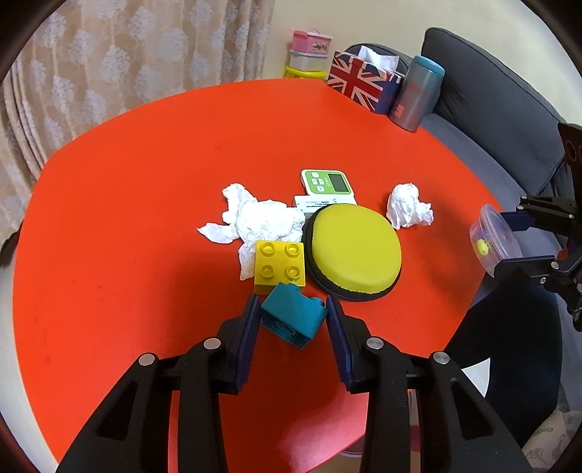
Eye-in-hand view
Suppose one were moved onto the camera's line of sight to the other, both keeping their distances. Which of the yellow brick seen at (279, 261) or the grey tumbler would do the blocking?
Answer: the yellow brick
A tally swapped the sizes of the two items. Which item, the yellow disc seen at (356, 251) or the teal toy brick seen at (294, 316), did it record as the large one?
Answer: the teal toy brick
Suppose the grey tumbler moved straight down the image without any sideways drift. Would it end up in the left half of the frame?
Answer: no
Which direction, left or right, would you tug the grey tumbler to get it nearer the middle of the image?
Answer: left
